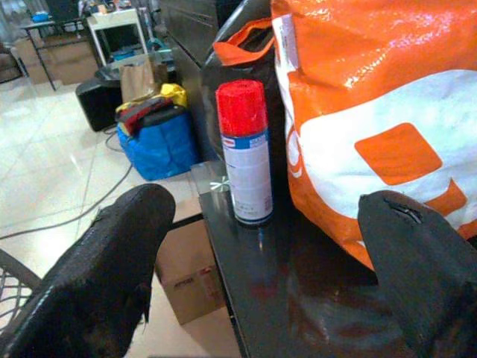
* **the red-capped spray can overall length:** 19.7 centimetres.
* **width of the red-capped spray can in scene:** 5.7 centimetres.
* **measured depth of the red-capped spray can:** 37.2 centimetres.
